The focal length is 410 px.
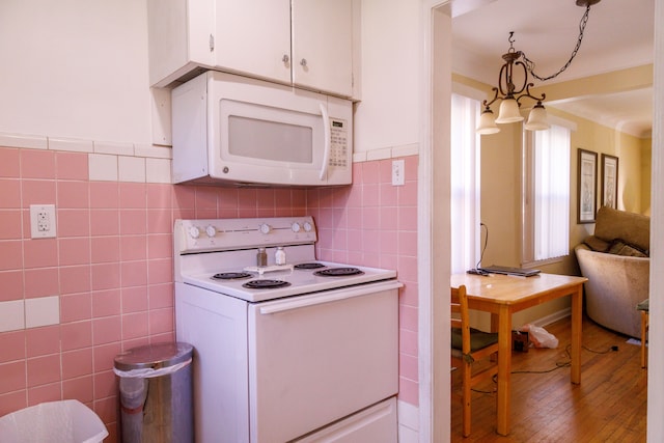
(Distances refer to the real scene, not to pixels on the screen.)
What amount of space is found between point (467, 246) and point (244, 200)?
2.03 m

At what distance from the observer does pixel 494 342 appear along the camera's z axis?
2.51 m

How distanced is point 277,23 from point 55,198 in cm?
110

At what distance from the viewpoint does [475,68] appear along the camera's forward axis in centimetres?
347

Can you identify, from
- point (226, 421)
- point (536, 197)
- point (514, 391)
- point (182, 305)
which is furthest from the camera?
point (536, 197)

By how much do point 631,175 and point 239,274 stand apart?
698cm

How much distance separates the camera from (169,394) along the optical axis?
1.56 metres

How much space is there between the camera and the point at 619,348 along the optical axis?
148 inches

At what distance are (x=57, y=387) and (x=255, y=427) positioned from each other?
2.70ft

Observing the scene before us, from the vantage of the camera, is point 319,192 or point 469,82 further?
point 469,82

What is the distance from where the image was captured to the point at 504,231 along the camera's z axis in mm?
3887

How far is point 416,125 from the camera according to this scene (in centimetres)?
174

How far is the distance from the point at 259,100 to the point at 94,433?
139 cm

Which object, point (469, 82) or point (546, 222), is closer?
point (469, 82)

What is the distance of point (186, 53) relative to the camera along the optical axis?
1497 millimetres

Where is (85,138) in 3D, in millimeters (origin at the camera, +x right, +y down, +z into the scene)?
(-980, -330, 1645)

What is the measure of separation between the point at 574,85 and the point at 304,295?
3.72m

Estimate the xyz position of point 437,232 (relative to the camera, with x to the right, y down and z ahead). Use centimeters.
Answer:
(44, 5, 172)

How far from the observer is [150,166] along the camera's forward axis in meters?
1.79

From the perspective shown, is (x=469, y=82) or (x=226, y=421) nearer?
(x=226, y=421)

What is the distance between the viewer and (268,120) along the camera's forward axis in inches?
67.6

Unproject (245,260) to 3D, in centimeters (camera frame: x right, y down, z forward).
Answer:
(-42, 19, 202)

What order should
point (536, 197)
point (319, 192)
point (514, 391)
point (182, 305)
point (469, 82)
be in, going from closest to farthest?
1. point (182, 305)
2. point (319, 192)
3. point (514, 391)
4. point (469, 82)
5. point (536, 197)
